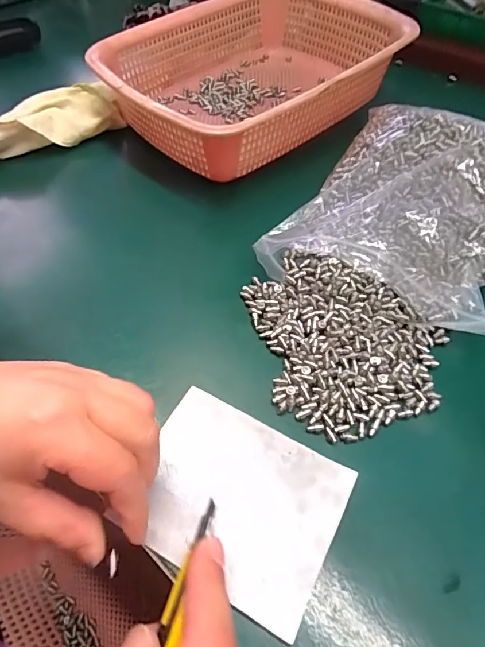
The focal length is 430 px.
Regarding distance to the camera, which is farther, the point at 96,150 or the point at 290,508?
the point at 96,150

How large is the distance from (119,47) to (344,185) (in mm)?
281

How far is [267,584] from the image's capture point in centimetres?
21.5

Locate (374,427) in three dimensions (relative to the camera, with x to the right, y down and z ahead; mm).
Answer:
(78, 63, 267)

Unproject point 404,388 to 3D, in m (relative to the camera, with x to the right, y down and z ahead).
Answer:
(0.102, 0.042, 0.283)

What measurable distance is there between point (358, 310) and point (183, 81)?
369 millimetres

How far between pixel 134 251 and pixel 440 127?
394mm

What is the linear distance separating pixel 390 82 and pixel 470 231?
14.29 inches

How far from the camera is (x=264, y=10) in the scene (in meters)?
0.527

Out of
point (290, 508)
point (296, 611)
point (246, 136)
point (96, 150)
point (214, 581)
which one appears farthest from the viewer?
point (96, 150)

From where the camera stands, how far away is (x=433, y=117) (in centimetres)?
38.0

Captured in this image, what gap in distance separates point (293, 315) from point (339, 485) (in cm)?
11.8

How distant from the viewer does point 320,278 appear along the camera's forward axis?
331mm

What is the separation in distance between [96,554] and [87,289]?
1.807ft

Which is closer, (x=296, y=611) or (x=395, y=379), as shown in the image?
(x=296, y=611)

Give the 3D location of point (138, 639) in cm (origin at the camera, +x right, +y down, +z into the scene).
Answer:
(-4.2, 12.6, 17.1)

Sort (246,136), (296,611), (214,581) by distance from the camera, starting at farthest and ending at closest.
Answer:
(246,136)
(296,611)
(214,581)

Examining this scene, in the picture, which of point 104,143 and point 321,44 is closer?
point 104,143

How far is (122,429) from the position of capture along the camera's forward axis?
19.4 centimetres

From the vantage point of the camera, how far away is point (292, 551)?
0.224 metres

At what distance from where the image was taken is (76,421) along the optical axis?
7.02 inches

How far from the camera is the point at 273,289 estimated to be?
32.6cm

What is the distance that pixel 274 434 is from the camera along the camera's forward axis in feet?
0.849
